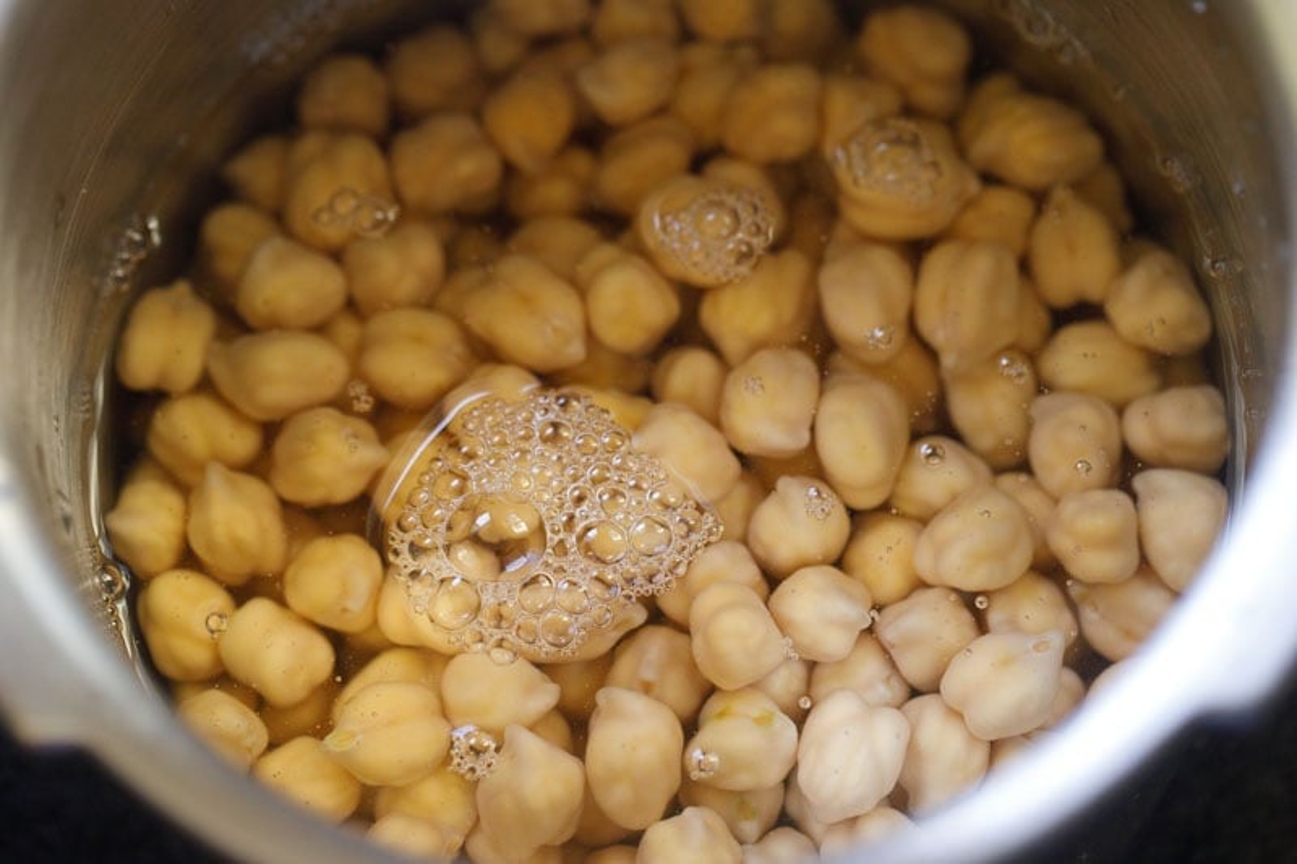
viewer distance to the spot at pixel (208,230): 19.3 cm
the cluster of bubbles at (539,526) depth (from camera): 18.6 cm
measured distance the cluster of bubbles at (539,526) to the pale chickpea at (278,372): 2.8 cm
the pale chickpea at (278,372) camera range: 18.5 cm
